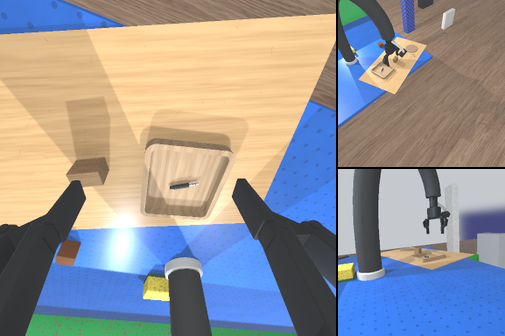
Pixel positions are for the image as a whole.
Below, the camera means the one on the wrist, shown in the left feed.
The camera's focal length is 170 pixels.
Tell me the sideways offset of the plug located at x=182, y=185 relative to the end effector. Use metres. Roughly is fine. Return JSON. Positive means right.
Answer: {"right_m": 0.04}
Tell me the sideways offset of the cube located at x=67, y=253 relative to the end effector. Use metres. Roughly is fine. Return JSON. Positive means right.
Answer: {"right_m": -0.18}
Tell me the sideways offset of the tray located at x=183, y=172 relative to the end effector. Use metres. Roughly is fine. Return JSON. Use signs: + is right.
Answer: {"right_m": 0.04}
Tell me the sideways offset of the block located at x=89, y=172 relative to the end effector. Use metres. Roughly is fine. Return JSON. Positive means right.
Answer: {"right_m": -0.08}
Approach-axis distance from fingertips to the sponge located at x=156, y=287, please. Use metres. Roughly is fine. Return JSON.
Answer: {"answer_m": 0.09}
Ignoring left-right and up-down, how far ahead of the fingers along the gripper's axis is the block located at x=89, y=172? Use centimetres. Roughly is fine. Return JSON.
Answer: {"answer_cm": 8}
